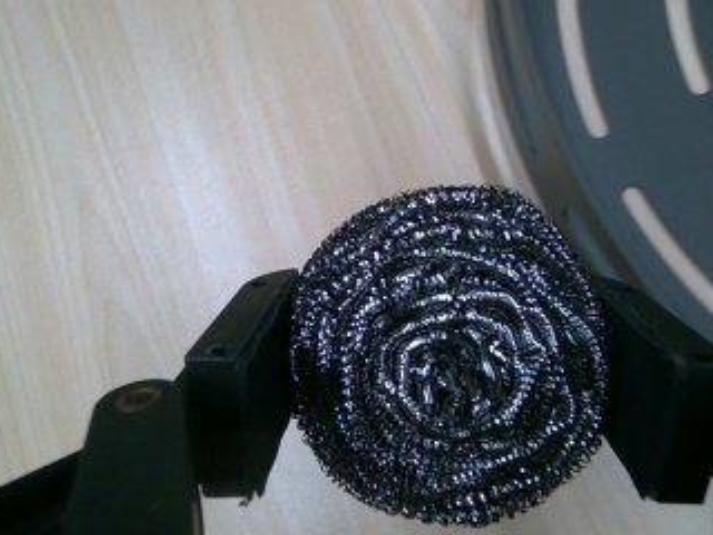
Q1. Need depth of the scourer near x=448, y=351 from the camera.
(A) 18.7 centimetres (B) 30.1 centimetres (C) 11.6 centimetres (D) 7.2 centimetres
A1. D

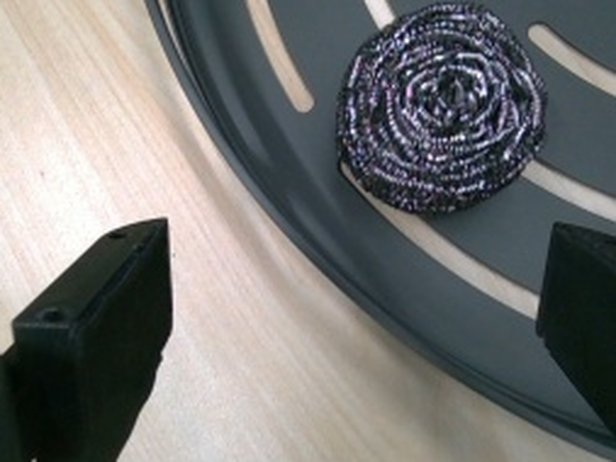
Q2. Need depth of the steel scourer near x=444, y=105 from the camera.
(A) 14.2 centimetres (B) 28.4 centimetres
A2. A

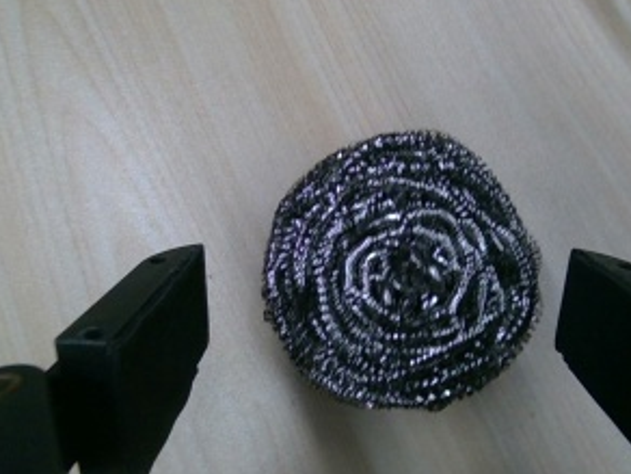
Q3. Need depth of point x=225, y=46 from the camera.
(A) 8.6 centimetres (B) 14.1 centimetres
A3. B

